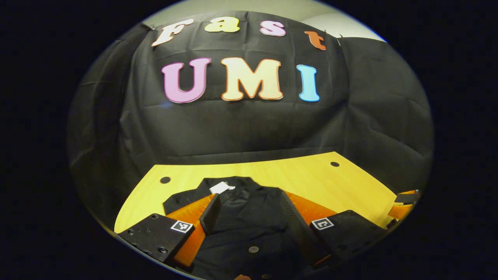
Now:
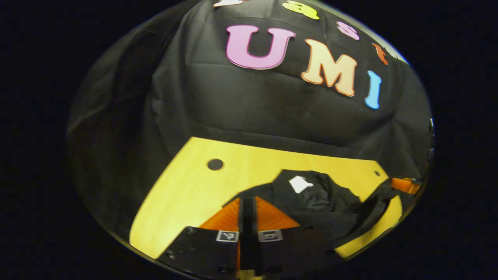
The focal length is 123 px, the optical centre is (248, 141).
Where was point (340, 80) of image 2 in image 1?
[262, 87]
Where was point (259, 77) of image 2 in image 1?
[192, 108]
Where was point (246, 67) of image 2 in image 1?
[181, 102]
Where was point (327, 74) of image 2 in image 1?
[246, 87]
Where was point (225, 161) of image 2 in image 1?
[171, 178]
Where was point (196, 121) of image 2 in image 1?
[159, 153]
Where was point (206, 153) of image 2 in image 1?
[161, 174]
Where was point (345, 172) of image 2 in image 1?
[284, 170]
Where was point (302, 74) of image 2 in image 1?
[222, 95]
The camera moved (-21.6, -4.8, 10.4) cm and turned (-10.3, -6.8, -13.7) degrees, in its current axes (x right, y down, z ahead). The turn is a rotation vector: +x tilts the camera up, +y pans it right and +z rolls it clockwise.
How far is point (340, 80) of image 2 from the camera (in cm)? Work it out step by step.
Same point in image 1: (262, 87)
Lens distortion: too large to triangulate
Depth: about 40.9 cm
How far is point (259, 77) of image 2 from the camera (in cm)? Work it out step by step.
Same point in image 1: (192, 108)
Lens distortion: too large to triangulate
Depth: about 46.7 cm
